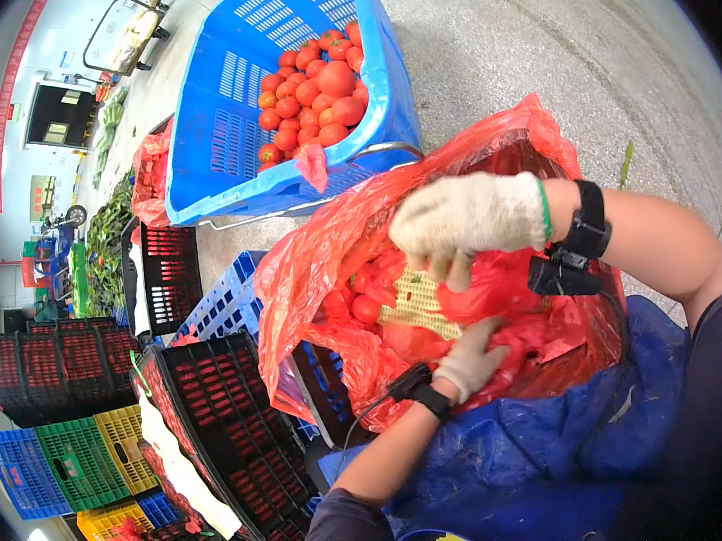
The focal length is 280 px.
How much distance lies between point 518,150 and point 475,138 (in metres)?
0.06

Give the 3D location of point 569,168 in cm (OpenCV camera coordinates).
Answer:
(23.9, -11.3, 23.3)

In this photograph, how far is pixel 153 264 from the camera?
0.82m

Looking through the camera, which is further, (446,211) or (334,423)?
(334,423)

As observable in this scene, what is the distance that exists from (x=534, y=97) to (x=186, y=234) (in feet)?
3.92

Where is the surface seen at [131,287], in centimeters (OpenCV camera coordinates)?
(-102.1, 8.3, 92.7)

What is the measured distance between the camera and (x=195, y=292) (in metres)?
0.96

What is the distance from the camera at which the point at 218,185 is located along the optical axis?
53.5 cm

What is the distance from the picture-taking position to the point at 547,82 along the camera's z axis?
0.42 metres

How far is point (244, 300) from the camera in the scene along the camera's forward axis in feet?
2.14

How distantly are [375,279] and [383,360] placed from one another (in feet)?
0.49

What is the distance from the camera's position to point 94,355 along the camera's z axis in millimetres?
887

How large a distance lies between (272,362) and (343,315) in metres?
0.19

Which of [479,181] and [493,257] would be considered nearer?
[479,181]

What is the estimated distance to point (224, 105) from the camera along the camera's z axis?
0.55 m

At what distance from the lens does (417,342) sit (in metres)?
0.50

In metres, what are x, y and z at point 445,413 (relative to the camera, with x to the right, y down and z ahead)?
(0.111, 0.185, 0.314)

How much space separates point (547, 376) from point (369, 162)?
396 mm

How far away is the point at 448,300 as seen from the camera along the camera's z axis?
0.42 metres

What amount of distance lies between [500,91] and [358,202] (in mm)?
479
